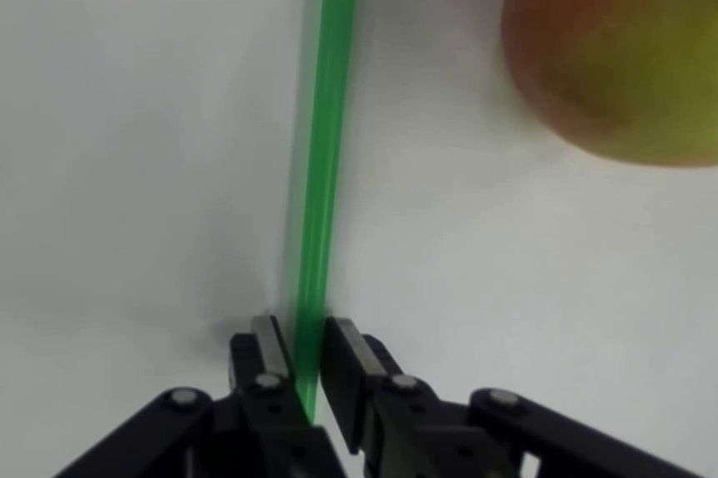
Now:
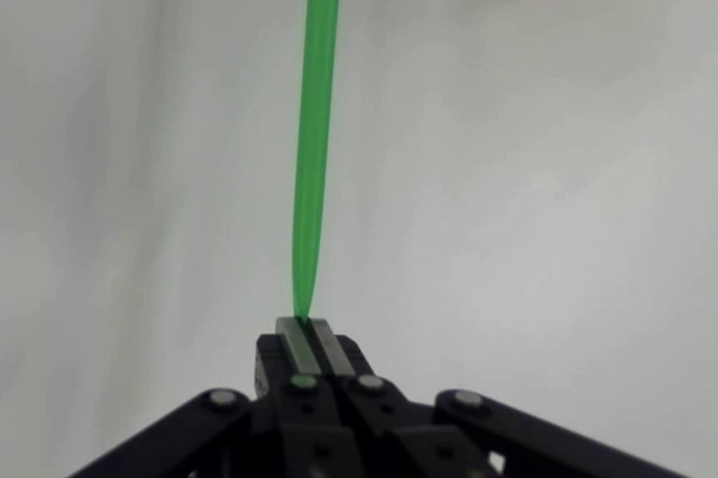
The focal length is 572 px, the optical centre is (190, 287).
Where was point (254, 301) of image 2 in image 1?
out of view
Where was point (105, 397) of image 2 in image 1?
out of view
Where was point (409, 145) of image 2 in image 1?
[451, 337]
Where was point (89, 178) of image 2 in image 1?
[71, 409]
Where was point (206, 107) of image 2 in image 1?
[203, 319]
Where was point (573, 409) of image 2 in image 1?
out of view
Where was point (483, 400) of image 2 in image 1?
on the gripper
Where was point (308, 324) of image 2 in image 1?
on the gripper
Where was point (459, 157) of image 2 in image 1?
[513, 344]
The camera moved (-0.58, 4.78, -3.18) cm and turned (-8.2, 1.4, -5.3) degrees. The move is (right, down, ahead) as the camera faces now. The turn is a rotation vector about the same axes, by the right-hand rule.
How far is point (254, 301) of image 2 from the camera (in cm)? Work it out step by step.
In image 1: out of view, so can't triangulate
Depth ≈ 22.7 cm
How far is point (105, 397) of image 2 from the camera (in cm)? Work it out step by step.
In image 1: out of view, so can't triangulate
Depth ≈ 24.3 cm
